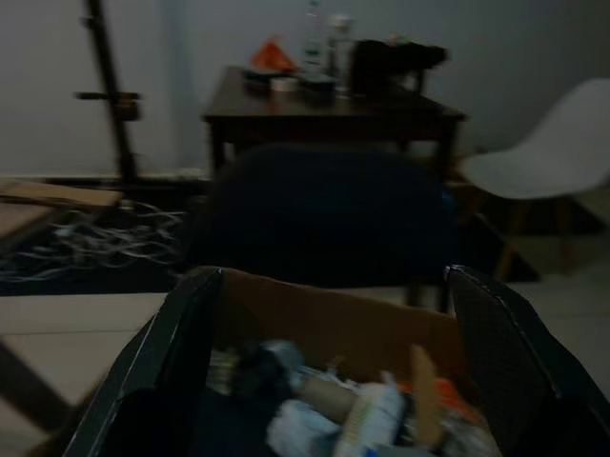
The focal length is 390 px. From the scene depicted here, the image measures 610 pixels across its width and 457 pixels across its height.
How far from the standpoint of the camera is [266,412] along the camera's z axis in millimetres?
477

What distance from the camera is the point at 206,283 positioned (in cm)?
9.3

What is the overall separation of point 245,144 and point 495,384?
980mm

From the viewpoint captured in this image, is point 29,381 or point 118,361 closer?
point 118,361

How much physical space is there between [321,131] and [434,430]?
71.2 centimetres

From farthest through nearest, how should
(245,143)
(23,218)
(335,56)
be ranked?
(335,56) → (245,143) → (23,218)

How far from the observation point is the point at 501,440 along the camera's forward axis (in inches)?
3.20

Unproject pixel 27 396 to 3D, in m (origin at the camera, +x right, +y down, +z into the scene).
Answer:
(-0.377, 0.233, 0.537)

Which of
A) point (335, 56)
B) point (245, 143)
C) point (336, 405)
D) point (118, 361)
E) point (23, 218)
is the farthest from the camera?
point (335, 56)

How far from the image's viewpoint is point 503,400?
0.261 ft

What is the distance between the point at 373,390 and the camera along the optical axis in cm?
49.4

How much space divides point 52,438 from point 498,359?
0.41 m

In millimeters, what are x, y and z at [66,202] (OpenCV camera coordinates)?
(-266, -27, 438)

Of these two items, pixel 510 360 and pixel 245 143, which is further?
pixel 245 143

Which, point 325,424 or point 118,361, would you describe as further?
point 325,424

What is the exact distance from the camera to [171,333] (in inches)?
2.96

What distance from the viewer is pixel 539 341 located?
2.92 inches

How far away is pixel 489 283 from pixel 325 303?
1.559 ft

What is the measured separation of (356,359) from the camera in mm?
566

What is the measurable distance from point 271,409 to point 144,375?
457 mm

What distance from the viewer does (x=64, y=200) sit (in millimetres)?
438

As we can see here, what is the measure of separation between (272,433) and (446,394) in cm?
22.7

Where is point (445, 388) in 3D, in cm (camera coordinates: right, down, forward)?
(18.7, 21.5, 51.4)
